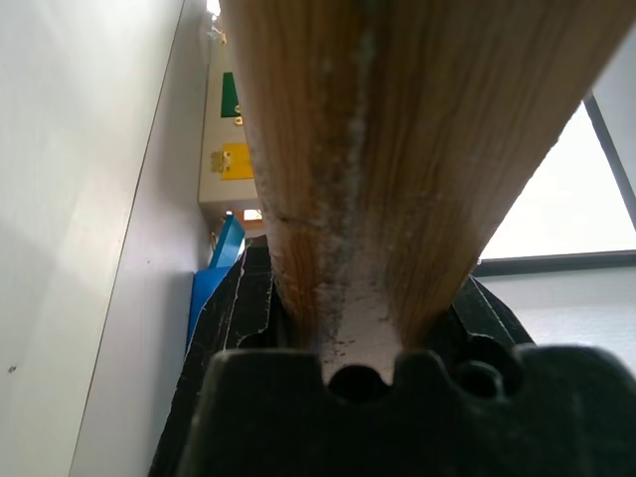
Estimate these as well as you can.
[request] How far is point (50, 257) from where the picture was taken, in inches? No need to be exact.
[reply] 9 in
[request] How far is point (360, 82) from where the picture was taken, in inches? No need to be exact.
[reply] 2 in
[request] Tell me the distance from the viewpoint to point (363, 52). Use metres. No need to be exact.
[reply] 0.04 m
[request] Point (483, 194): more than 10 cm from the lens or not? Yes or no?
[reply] no
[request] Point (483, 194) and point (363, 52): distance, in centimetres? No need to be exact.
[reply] 3 cm
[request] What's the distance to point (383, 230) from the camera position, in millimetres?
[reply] 64 mm
